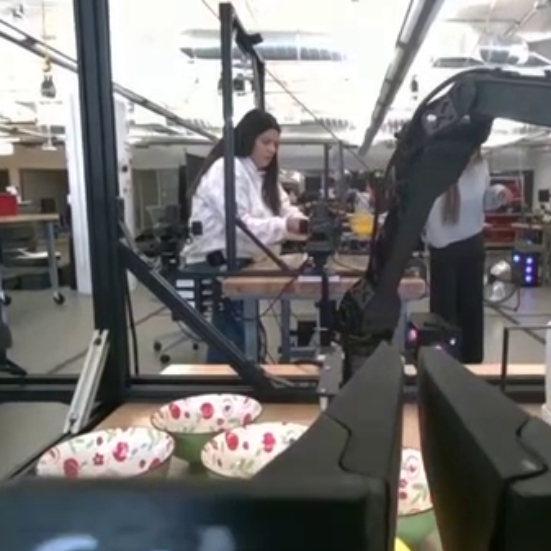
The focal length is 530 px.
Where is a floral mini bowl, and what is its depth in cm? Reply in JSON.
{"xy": [126, 452], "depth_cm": 53.2}
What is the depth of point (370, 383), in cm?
8.5
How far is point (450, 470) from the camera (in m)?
0.081
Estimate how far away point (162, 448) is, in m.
0.519
